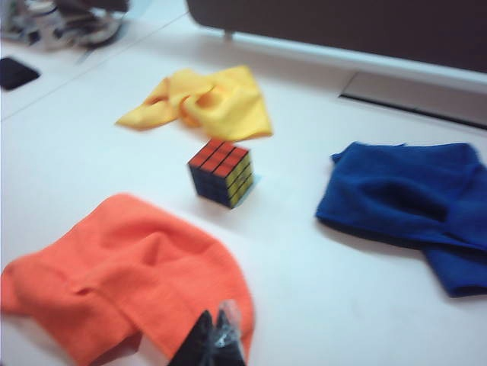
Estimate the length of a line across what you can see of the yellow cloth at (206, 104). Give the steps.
Actual size ≈ 22.6 cm
Endpoints: (134, 109), (263, 101)
Apparent size = √((263 - 134)² + (109 - 101)²) = 129 px
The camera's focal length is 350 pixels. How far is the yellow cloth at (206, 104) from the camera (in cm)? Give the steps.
Depth = focal length · actual size / apparent size = 350 · 22.6 / 129 = 61.3 cm
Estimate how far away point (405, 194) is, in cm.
37.9
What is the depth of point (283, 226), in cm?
40.9
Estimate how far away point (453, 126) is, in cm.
51.3
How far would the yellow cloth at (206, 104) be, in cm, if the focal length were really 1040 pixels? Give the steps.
Depth = focal length · actual size / apparent size = 1040 · 22.6 / 129 = 182.2 cm
